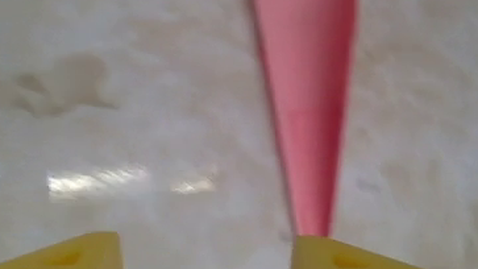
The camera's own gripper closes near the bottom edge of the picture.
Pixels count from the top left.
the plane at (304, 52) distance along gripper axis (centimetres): 18
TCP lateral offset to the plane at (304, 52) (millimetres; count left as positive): -51
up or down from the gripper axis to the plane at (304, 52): down
